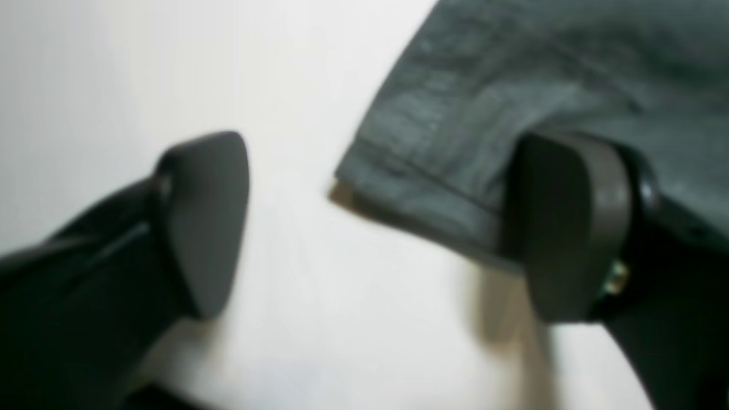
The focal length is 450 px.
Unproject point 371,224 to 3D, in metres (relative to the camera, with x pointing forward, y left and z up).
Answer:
(0.126, -0.002, -0.005)

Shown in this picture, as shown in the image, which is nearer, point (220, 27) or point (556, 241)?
point (556, 241)

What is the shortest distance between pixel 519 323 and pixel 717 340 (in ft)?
0.21

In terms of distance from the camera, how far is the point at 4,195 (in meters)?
0.15

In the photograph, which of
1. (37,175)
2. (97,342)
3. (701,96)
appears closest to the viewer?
(97,342)

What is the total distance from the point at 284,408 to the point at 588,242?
0.344 ft

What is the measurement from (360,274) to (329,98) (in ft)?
0.16

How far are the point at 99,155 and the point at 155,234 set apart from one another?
0.08 m

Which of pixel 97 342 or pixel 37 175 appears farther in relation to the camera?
pixel 37 175

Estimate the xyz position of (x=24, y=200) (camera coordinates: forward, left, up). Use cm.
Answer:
(15.0, 10.9, 0.2)

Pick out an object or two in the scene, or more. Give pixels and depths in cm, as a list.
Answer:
- shirt (678, 35): 10.4 cm

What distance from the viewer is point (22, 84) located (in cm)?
14.5

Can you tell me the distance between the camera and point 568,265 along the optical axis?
0.256 ft

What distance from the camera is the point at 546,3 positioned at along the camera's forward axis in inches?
4.25

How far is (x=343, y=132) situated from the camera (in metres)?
0.12

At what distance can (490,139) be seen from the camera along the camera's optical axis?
4.48 inches

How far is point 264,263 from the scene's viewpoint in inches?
5.29

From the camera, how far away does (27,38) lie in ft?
0.47
